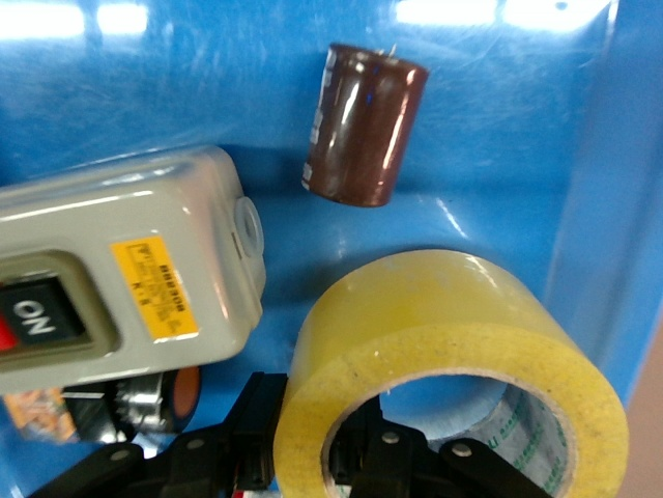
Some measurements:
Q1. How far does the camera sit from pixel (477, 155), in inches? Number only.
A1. 5.7

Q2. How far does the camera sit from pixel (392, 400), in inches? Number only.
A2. 7.5

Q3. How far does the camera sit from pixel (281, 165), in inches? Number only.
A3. 5.8

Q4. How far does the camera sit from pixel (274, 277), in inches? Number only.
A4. 6.6

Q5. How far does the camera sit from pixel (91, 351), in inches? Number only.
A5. 4.5

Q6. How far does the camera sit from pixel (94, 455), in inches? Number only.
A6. 4.2

